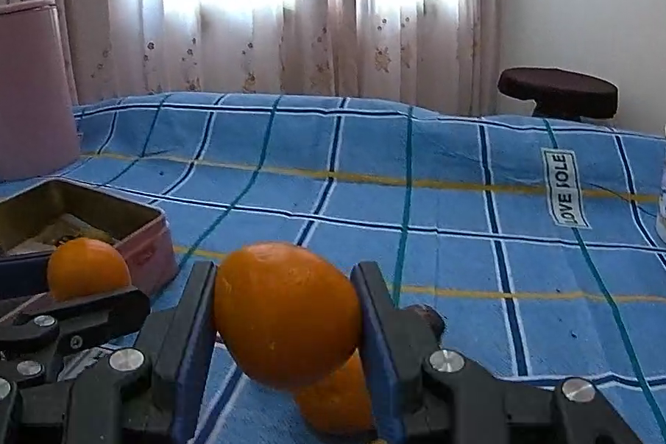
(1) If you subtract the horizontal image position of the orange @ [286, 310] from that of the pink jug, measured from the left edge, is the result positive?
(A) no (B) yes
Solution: (A) no
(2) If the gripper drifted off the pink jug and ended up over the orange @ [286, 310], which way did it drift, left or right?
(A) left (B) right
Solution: (B) right
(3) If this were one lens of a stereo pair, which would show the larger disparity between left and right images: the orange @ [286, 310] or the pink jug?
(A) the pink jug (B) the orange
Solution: (B) the orange
